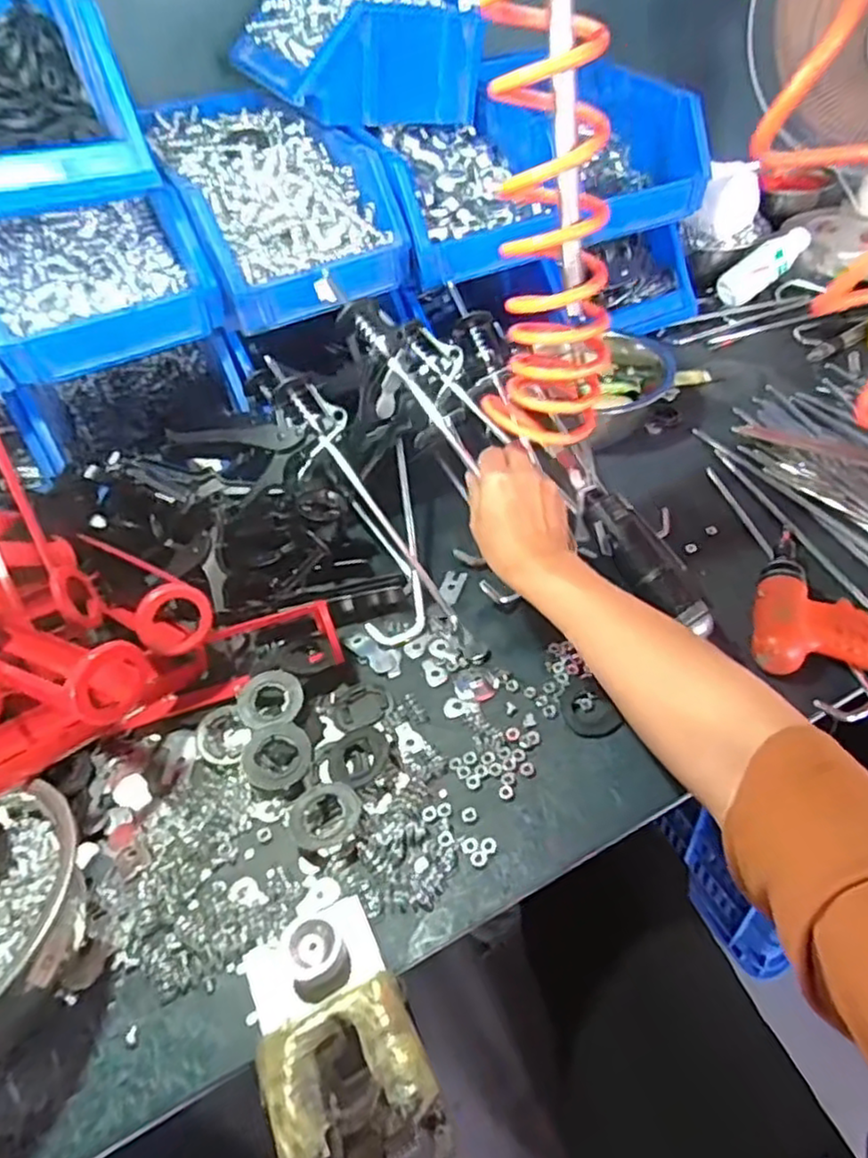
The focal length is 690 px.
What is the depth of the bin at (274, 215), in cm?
78.7
